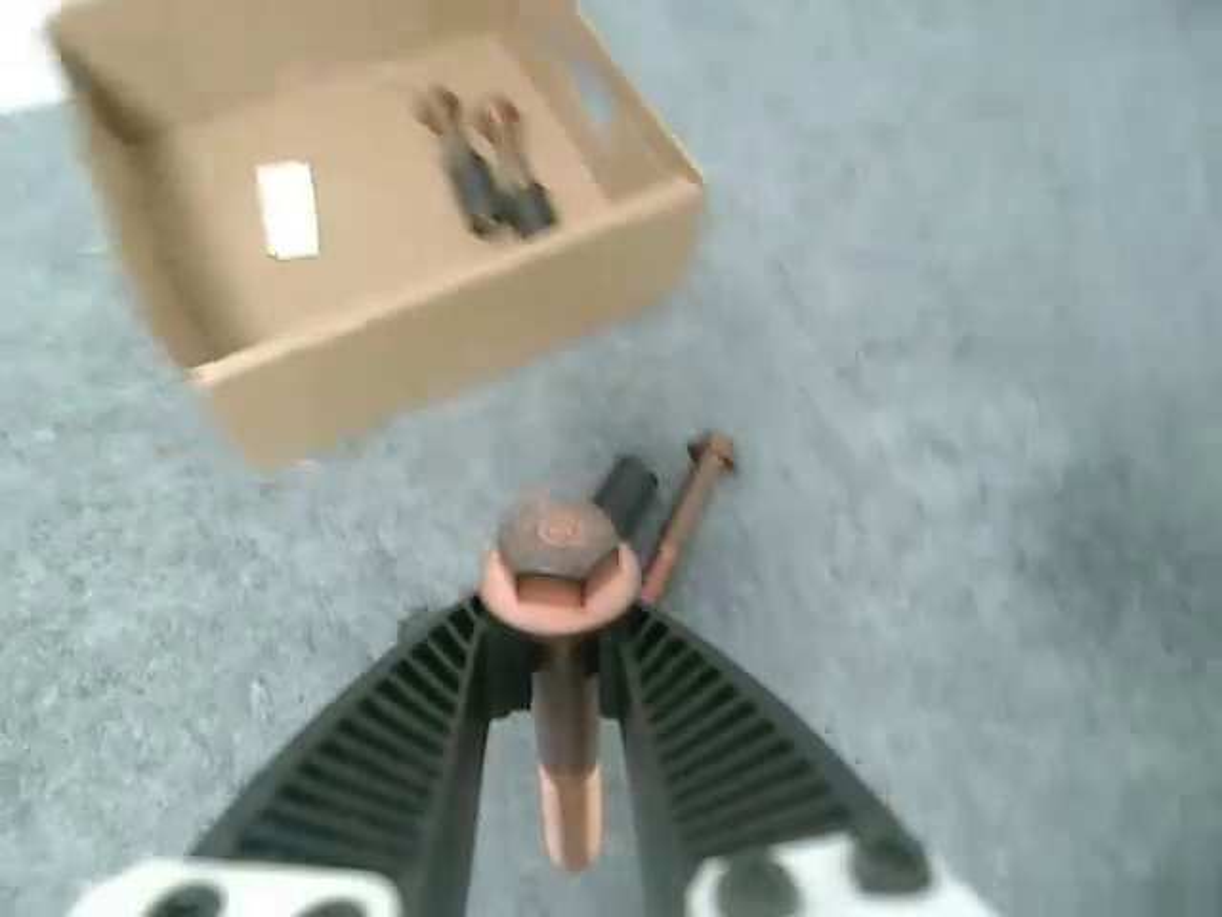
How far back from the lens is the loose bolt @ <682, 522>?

31.8cm, roughly.

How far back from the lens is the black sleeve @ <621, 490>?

31.4cm, roughly.

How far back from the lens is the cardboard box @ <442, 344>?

30.8cm, roughly.

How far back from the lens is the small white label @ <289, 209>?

37.2cm, roughly.

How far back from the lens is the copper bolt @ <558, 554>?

10.3cm, roughly.

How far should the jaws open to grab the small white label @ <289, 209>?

Something like 2.4cm.

